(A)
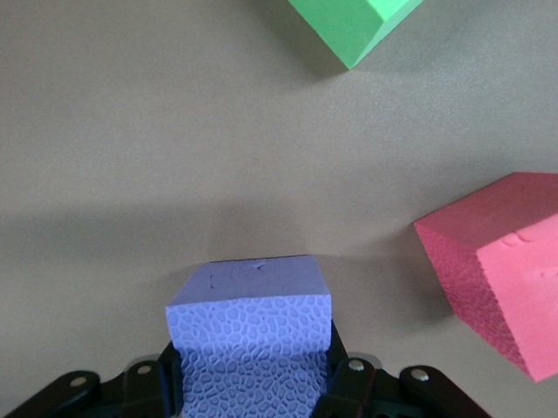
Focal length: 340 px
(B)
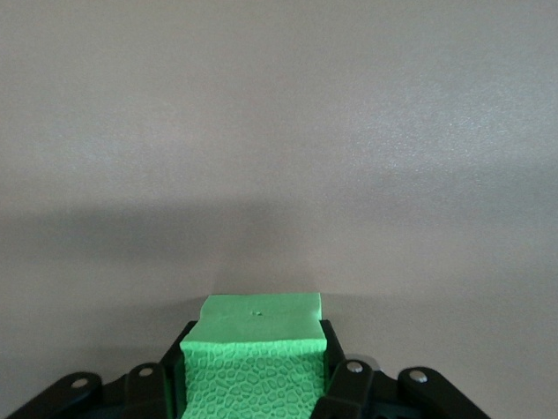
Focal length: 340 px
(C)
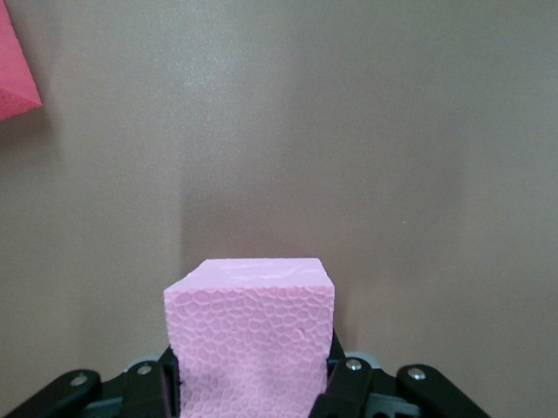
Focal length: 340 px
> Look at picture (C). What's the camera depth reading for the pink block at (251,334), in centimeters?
11.7
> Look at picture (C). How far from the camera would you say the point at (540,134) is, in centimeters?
18.1
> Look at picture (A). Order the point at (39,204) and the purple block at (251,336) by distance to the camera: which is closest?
purple block at (251,336)
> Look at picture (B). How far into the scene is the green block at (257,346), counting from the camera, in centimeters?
12.8
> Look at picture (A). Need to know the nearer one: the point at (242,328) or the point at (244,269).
point at (242,328)
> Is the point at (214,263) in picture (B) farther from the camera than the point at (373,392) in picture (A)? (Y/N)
Y.
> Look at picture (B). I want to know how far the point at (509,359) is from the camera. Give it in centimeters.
18.0
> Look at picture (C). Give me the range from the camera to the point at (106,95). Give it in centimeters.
17.9
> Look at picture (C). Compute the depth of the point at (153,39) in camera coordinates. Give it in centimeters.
17.8
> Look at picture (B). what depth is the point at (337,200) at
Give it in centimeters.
17.9
